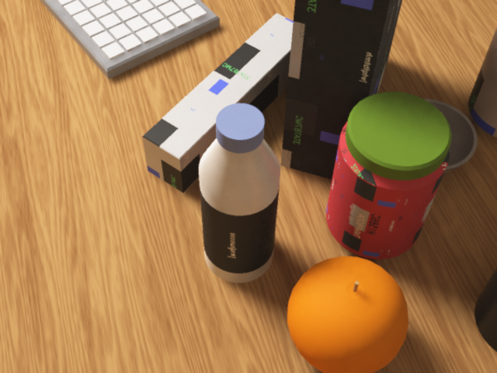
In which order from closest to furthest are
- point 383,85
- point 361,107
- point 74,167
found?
point 361,107 < point 74,167 < point 383,85

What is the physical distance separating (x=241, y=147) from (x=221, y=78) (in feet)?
0.627

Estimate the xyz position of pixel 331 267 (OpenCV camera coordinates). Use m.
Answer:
(0.056, 0.054, 0.468)

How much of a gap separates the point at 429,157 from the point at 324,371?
6.26 inches

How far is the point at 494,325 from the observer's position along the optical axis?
49.5cm

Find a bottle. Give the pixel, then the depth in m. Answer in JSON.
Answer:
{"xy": [239, 196], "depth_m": 0.449}

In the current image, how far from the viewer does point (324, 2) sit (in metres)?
0.456

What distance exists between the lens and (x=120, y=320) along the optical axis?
51.9cm

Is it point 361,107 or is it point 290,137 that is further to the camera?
point 290,137

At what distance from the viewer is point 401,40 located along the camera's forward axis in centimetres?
70.4

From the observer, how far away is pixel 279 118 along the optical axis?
0.640m

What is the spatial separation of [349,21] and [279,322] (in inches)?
8.78

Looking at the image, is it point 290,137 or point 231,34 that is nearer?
point 290,137

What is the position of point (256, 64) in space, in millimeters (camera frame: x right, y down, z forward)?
(7, -107, 613)

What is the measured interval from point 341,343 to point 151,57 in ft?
1.182

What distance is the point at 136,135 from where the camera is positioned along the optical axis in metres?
0.625

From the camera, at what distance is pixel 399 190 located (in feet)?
1.551

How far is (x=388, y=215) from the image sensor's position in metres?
0.497
